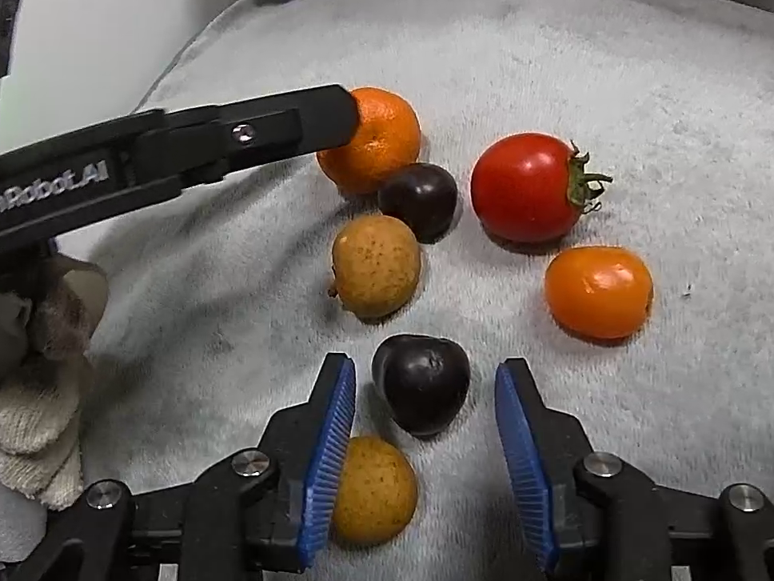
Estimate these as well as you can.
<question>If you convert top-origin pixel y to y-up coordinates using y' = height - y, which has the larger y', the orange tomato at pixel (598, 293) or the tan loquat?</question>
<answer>The orange tomato</answer>
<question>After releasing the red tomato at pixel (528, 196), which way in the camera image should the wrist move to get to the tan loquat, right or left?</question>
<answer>Left</answer>
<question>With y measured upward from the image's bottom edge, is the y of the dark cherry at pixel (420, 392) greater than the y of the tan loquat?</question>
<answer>Yes</answer>
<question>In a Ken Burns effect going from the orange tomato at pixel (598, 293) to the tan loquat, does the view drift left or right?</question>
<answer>Left</answer>
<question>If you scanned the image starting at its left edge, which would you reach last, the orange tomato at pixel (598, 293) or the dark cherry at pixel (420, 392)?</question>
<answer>The orange tomato</answer>
